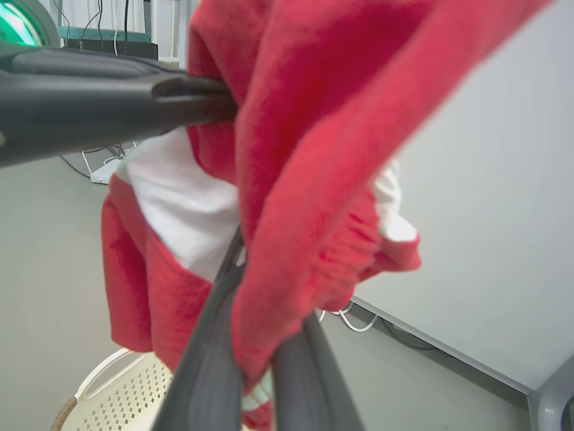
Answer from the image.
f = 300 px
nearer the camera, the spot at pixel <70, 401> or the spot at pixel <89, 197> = The spot at pixel <70, 401>.
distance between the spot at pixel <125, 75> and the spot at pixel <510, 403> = 89.0cm.
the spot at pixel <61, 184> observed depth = 104.7cm.
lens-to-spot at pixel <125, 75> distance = 7.1cm.
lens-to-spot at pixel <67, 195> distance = 98.5cm.
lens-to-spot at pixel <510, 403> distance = 64.2cm.
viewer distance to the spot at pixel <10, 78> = 6.0cm.
